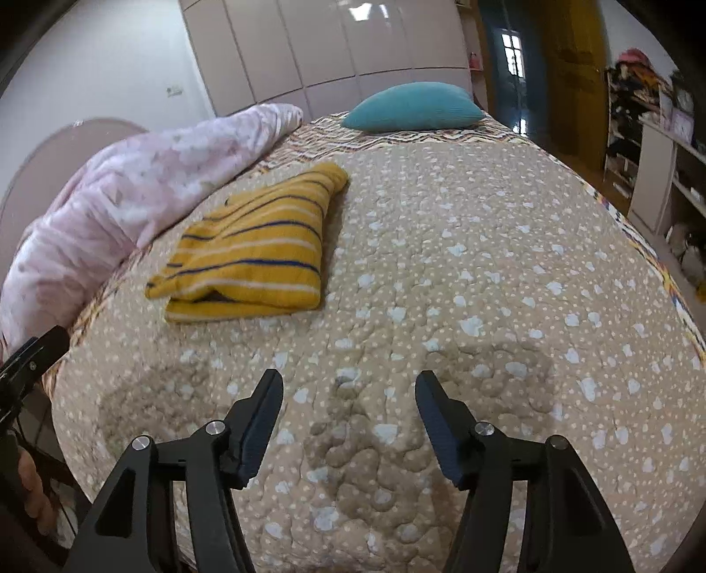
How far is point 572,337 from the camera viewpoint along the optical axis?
0.148 meters

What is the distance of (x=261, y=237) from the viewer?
0.236 metres

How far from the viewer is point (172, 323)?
0.903 ft

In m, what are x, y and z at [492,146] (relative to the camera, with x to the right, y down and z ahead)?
(0.318, -0.344, 0.457)

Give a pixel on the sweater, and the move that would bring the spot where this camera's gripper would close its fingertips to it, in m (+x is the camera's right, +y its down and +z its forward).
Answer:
[251,251], offset (-0.088, -0.083, 0.101)

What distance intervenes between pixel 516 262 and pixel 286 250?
21.0cm

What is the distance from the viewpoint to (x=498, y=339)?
0.168 meters

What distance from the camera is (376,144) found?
590 millimetres

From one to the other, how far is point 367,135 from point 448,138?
0.888 feet

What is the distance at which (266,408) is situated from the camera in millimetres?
95

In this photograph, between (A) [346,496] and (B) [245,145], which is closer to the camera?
(A) [346,496]

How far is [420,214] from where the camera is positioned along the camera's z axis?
0.305 meters

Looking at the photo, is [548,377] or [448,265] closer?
[548,377]

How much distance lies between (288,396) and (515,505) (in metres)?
0.164

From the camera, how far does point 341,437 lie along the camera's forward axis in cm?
14.9

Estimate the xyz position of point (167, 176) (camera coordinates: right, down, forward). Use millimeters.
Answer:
(-467, -329, 534)

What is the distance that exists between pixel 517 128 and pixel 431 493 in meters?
3.423
